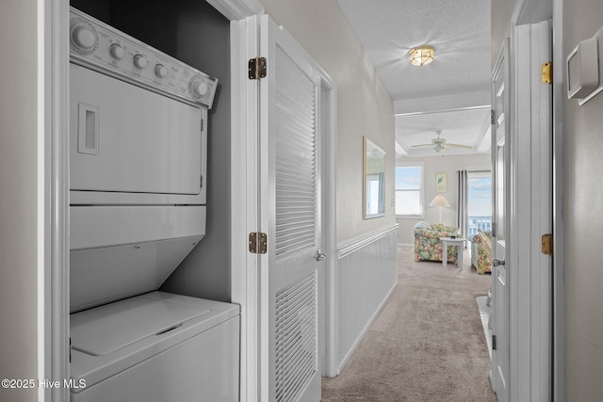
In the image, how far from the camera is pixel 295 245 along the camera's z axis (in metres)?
1.82

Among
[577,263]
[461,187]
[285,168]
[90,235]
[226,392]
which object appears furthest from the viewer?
[461,187]

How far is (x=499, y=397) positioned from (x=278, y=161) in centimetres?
184

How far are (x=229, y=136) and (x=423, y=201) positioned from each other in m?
8.96

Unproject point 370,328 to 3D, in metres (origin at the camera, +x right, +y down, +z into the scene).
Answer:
(0.65, 1.19, 3.42)

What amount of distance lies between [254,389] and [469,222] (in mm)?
9134

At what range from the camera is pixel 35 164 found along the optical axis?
2.34 feet

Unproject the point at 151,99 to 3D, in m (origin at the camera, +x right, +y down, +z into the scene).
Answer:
(-0.54, -0.36, 1.31)

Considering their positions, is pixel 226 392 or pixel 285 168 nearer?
pixel 226 392

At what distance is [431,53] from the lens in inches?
130

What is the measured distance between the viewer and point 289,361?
5.75ft

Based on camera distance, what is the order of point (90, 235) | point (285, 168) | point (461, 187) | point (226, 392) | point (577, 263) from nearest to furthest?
point (577, 263) < point (90, 235) < point (226, 392) < point (285, 168) < point (461, 187)

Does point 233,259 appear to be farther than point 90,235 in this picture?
Yes

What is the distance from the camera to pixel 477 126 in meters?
6.56

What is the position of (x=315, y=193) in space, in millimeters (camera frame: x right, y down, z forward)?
(77, -43, 2080)

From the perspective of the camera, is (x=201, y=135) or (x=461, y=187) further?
(x=461, y=187)

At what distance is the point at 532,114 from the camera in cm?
151

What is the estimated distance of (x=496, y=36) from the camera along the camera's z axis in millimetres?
2252

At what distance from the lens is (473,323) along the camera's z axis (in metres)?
3.54

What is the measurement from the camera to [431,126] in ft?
21.3

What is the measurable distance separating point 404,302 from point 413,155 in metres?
6.32

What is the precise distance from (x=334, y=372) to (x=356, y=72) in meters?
2.35

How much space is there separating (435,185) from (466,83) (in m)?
5.85
